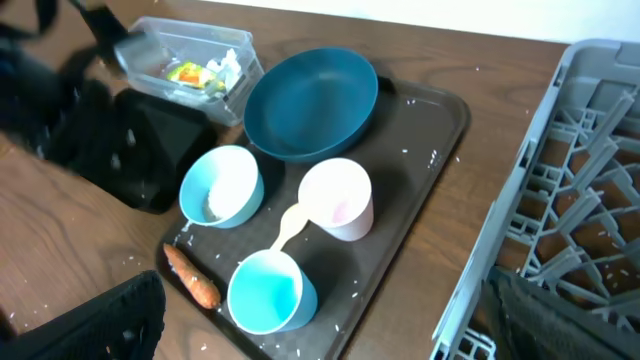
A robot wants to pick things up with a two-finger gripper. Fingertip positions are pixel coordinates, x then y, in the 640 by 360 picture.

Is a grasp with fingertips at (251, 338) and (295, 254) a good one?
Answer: Yes

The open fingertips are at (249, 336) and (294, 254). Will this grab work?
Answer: Yes

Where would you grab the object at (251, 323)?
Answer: [[255, 340], [292, 253]]

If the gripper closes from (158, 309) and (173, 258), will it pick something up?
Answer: No

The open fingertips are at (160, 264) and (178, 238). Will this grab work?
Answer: No

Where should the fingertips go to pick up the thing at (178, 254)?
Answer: [[181, 287], [202, 260]]

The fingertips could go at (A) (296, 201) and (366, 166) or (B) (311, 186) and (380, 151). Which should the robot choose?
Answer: A

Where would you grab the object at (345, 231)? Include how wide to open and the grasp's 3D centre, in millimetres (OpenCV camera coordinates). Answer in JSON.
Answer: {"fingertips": [[308, 226], [377, 187]], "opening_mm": 90, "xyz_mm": [29, 32, 367]}

